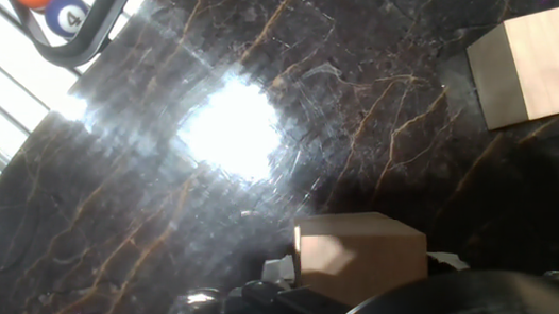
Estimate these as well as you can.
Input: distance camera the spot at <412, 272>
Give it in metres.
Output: 0.185
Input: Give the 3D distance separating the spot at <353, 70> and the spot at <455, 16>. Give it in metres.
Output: 0.069
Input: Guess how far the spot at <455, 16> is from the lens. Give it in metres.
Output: 0.289
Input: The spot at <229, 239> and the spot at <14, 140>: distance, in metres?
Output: 0.141
